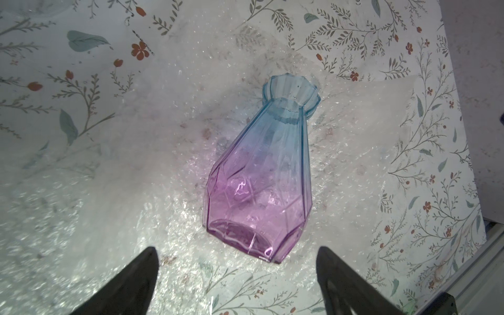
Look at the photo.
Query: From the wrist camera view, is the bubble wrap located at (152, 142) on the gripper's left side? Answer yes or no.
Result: yes
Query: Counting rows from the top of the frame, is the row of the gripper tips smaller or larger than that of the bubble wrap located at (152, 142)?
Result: larger
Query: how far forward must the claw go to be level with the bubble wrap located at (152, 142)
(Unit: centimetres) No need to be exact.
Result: 10 centimetres
